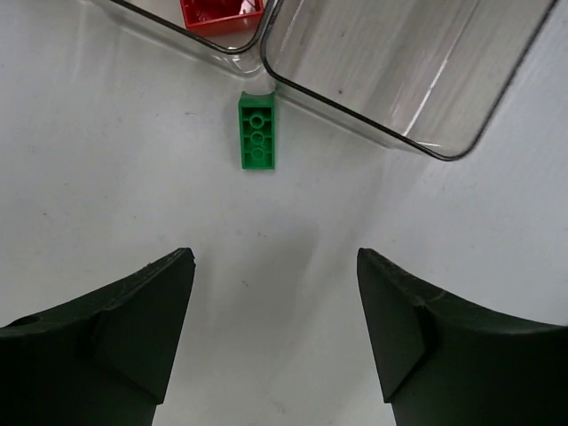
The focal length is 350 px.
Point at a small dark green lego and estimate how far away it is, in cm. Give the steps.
Pixel: (257, 119)
Edges: (240, 130), (274, 130)
Size in the image = 274 − 240 = 34 px
Actual size ≈ 1.6 cm
Distance from the camera = focal length × actual size / size in the image = 350 × 1.6 / 34 = 16.5 cm
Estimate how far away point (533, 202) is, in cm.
17.9
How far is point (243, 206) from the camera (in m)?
0.178
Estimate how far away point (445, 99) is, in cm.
16.6
